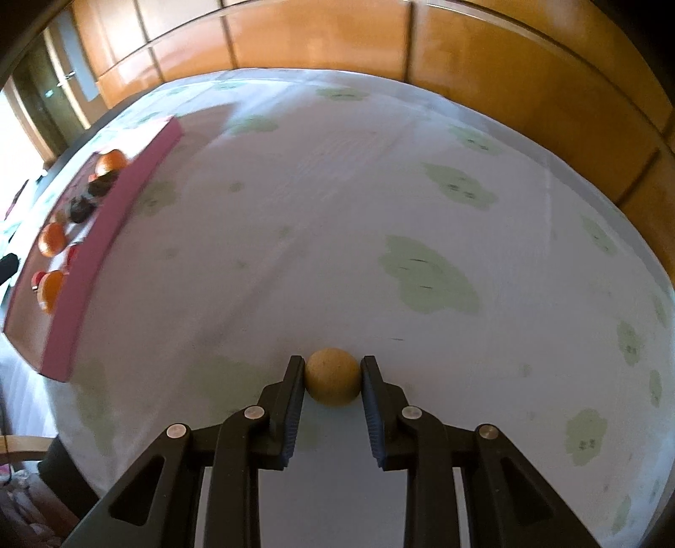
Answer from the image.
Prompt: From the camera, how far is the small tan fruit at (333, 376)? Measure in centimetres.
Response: 10.5

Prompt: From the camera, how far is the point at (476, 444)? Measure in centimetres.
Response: 6.0

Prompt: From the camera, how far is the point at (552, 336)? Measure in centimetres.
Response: 12.9

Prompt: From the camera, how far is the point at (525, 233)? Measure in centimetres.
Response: 16.2

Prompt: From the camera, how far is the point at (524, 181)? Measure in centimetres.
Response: 18.6

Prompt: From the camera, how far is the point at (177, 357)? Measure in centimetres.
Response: 12.7

